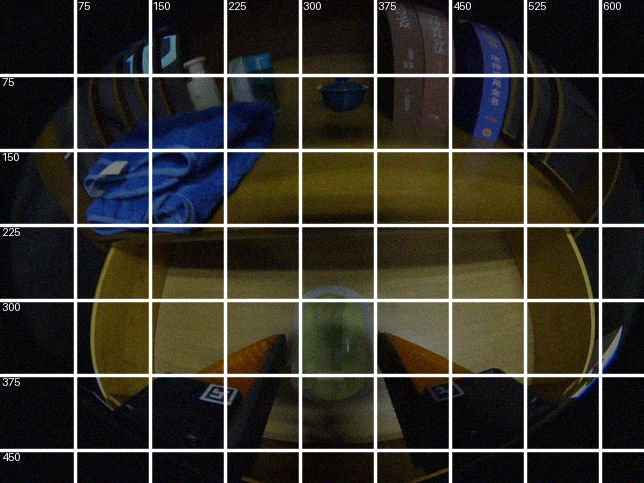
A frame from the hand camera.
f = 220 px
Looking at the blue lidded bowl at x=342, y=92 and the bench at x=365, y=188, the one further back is the blue lidded bowl.
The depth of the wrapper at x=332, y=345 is 164 mm.
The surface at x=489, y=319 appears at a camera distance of 179 mm.
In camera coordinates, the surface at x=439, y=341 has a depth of 178 mm.
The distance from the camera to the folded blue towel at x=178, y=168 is 119 mm.
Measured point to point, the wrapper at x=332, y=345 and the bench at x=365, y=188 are 145 mm apart.
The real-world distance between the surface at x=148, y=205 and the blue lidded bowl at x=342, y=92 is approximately 267 mm.
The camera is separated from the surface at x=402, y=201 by 134 mm.
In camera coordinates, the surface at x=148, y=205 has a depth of 119 mm.
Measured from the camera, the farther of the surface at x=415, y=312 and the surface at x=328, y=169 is the surface at x=415, y=312.
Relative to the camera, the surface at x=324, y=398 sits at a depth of 140 mm.
